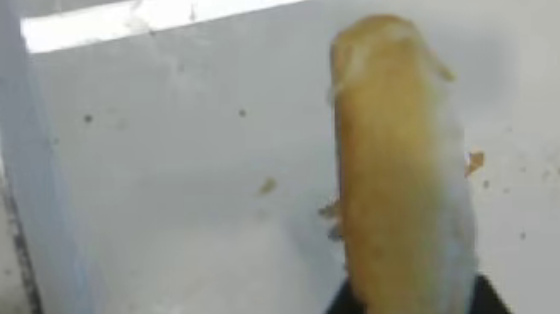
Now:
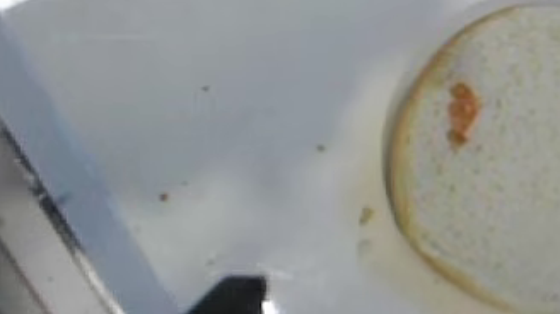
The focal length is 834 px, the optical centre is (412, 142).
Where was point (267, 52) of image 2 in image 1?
[217, 17]
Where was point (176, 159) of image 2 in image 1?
[110, 89]
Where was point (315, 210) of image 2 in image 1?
[225, 170]
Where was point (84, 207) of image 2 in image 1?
[15, 108]
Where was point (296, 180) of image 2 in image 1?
[214, 137]
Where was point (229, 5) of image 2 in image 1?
out of view
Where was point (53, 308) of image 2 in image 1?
out of view
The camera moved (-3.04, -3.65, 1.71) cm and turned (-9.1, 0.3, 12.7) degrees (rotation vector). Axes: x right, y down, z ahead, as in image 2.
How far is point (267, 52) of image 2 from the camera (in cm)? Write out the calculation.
Same point in image 1: (217, 17)
Lens distortion: small
Corrected for the turn = (217, 17) rotated by (9.1, -0.3, -12.7) degrees = (167, -73)
Disparity in y = -73 - 52 = -125 px
Pixels from centre = -73 - 142 = -215 px
Depth = (focal length * move down - pixels from centre * move ahead) / disparity = (834 * (-3.65) - (-215) * 1.71) / (-125) = (-3044.1 - (-367.65)) / (-125) = -2676.45 / (-125) = 21.4 cm
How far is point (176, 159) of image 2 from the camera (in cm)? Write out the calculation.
Same point in image 1: (110, 89)
Lens distortion: small
Corrected for the turn = (110, 89) rotated by (9.1, -0.3, -12.7) degrees = (81, 25)
Disparity in y = 25 - 159 = -134 px
Pixels from centre = 25 - 142 = -117 px
Depth = (focal length * move down - pixels from centre * move ahead) / disparity = (834 * (-3.65) - (-117) * 1.71) / (-134) = (-3044.1 - (-200.07)) / (-134) = -2844.03 / (-134) = 21.2 cm
